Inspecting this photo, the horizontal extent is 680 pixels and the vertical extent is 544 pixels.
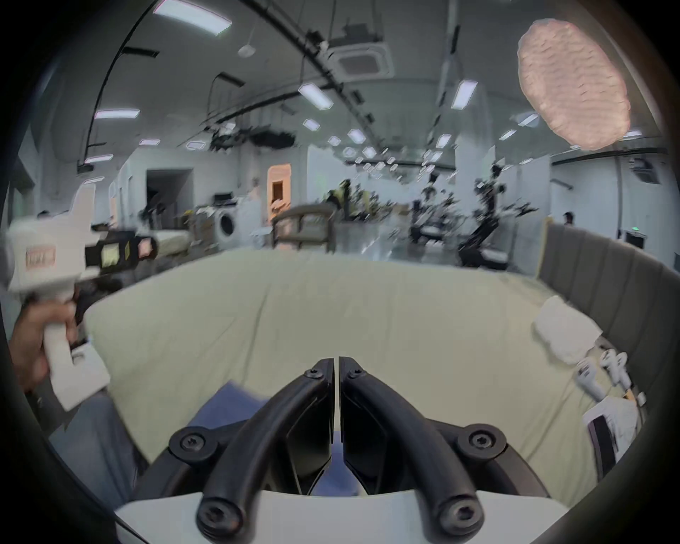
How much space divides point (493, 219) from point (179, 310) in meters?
3.062

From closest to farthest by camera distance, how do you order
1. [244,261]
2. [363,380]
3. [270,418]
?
[270,418] < [363,380] < [244,261]

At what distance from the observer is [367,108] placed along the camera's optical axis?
5.742 m

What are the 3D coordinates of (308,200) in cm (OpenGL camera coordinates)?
(-115.4, 262.0, -694.2)

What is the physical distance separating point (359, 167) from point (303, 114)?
308.6 cm

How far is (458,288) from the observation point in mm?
717

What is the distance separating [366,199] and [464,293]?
7346 mm

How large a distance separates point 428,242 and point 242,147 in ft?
25.201

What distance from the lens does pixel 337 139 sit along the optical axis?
6.878 metres

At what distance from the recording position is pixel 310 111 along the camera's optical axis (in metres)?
5.850

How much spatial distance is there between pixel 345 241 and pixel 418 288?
3.491m

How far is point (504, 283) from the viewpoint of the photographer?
2.484 feet

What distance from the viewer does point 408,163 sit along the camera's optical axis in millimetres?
6556

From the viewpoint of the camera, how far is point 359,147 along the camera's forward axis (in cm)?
688.6

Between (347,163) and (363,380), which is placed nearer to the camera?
(363,380)

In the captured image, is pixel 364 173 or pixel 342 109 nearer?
pixel 342 109

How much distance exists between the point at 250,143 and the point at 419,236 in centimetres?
726.8

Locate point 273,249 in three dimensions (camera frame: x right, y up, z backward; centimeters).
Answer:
(-43.2, 14.7, -124.8)

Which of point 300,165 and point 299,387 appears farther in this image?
point 300,165

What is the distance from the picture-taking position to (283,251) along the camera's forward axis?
1191 mm

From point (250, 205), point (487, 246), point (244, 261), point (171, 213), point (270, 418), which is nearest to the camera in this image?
point (270, 418)

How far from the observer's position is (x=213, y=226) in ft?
9.781

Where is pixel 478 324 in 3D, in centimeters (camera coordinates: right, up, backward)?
(39.5, -14.9, -47.7)
